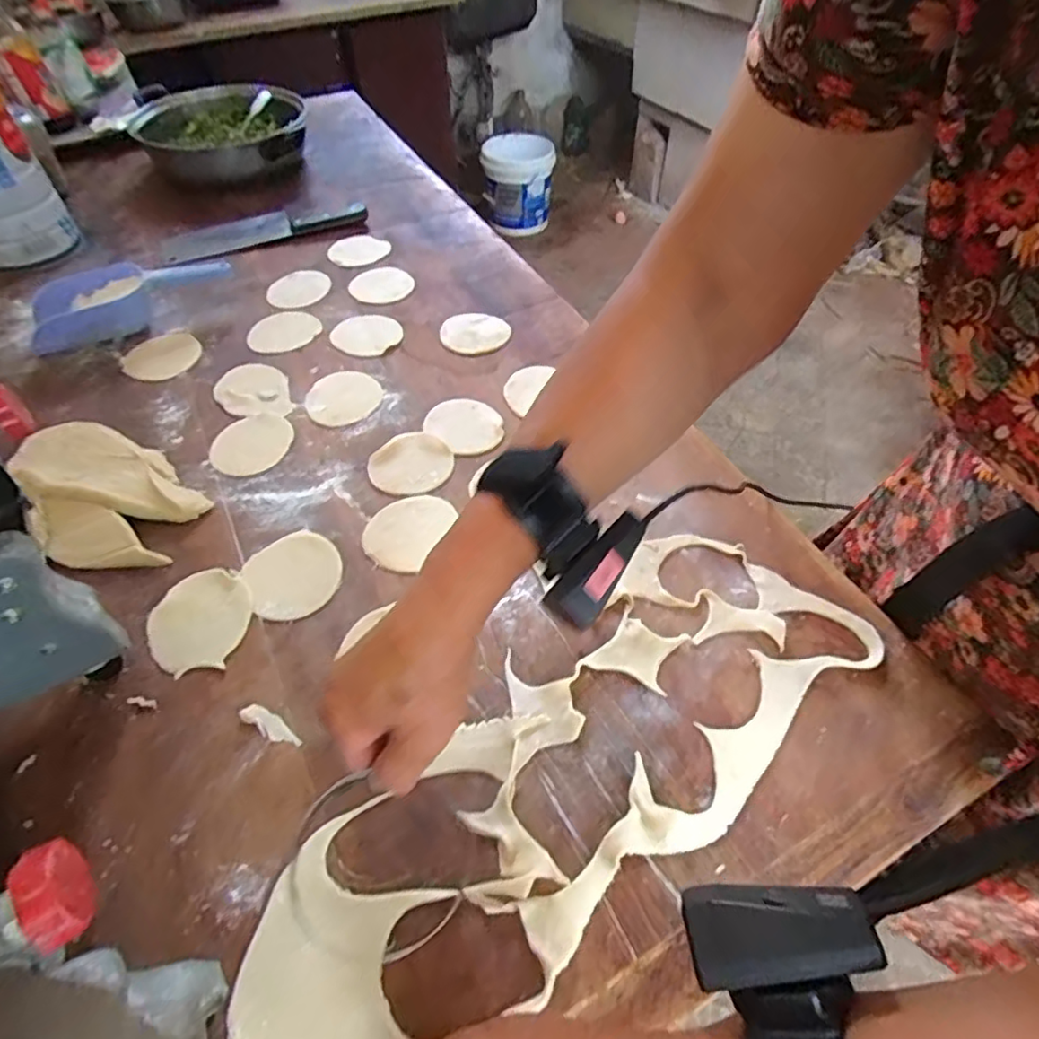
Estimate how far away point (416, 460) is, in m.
0.573
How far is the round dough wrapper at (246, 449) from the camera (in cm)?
59.5
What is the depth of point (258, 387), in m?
0.635
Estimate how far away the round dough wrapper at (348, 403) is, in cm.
63.6
